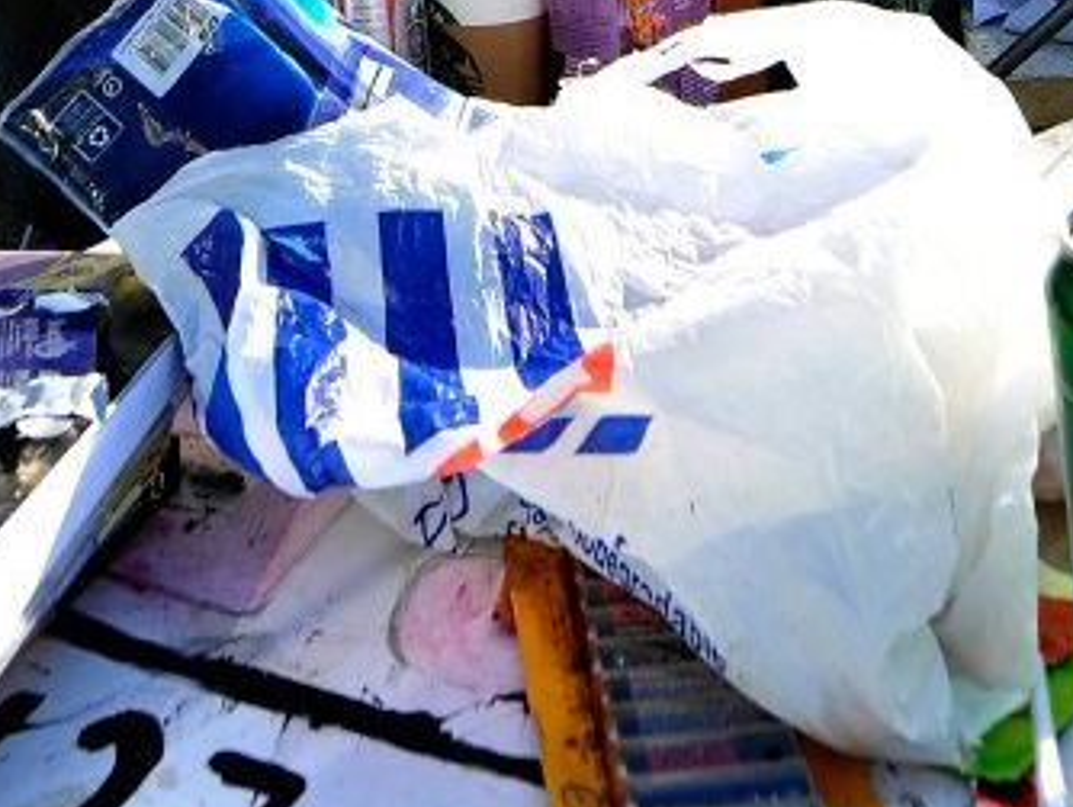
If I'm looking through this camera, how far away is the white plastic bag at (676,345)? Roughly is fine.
0.72 m
